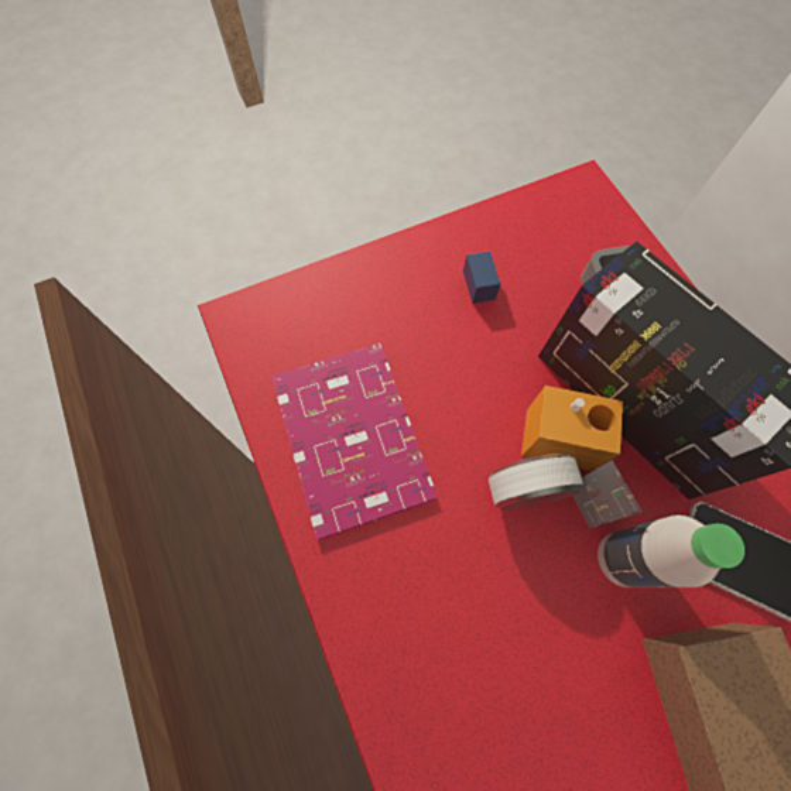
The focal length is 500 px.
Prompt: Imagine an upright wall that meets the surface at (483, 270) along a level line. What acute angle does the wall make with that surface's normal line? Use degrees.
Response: 0

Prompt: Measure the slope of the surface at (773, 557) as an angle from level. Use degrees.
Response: 0

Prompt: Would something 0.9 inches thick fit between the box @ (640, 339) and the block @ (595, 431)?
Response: no

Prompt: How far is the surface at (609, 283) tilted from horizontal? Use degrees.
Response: 0

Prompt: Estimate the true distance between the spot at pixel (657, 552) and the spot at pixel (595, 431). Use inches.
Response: 4.8

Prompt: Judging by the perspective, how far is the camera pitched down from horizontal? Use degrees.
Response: 68

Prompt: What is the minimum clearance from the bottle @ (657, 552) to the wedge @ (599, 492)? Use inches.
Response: 0.5

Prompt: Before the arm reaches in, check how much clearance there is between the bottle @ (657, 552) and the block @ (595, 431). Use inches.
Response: 2.5

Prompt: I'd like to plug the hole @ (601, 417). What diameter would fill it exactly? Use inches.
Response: 1.1

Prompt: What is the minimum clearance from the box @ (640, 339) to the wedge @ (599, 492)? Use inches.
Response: 1.9

